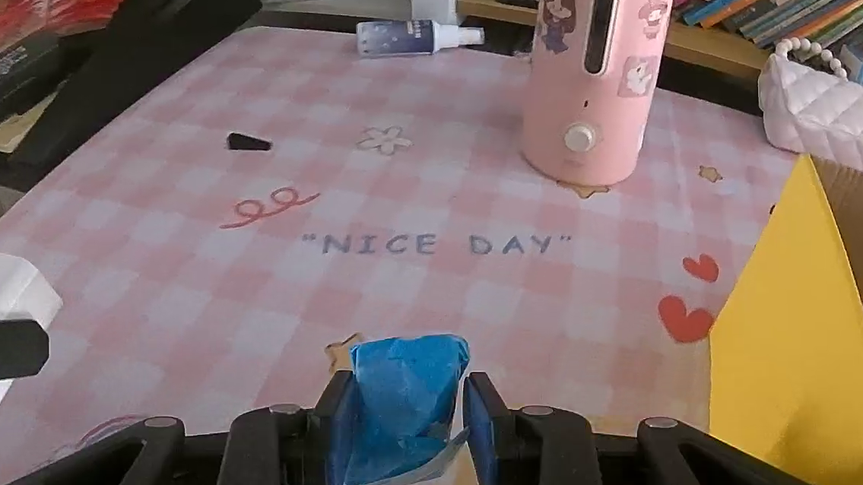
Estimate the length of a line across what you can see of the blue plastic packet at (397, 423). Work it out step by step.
Actual size ~ 3.6 cm
Opposite edges: (387, 479), (413, 339)
Size in pixels = sqrt((413 - 387)**2 + (479 - 339)**2) = 142 px
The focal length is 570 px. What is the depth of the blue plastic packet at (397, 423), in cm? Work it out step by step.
Depth = focal length * actual size / size in pixels = 570 * 3.6 / 142 = 14.5 cm
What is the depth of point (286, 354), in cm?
26.9
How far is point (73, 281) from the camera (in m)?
0.302
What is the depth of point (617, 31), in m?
0.287
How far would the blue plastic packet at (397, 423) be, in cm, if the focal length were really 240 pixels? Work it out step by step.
Depth = focal length * actual size / size in pixels = 240 * 3.6 / 142 = 6.1 cm
